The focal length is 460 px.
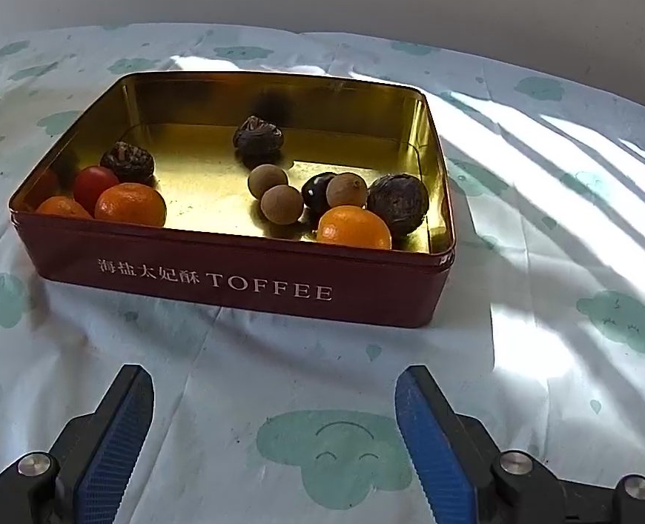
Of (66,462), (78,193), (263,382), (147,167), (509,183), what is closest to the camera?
(66,462)

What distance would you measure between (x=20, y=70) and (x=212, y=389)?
0.527 metres

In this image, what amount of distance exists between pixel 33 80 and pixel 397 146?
1.403 ft

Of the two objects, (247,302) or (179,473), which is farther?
(247,302)

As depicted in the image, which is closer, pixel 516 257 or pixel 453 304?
pixel 453 304

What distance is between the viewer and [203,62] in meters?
0.451

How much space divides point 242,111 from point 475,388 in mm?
263

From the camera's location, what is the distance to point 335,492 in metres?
0.171

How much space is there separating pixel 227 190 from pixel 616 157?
1.211 feet

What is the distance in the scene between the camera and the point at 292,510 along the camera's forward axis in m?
0.164

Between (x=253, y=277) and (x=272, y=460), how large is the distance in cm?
8.5

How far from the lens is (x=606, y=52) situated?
1.772 feet

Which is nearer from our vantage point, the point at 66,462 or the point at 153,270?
the point at 66,462

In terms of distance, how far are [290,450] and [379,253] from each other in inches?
3.63

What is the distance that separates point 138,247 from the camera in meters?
0.206

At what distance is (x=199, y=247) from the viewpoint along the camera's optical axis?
0.662ft

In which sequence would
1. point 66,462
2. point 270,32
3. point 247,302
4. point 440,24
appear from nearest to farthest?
point 66,462 < point 247,302 < point 270,32 < point 440,24

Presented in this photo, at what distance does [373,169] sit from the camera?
1.063 feet

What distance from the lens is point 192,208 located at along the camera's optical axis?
28.3cm

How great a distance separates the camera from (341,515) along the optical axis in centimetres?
16.4

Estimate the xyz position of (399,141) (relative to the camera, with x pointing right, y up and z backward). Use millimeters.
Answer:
(61, 93, -345)

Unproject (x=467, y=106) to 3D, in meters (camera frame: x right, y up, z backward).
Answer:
(0.143, 0.149, -0.410)

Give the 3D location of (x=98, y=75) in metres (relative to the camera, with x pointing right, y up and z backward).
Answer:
(-0.245, 0.210, -0.434)
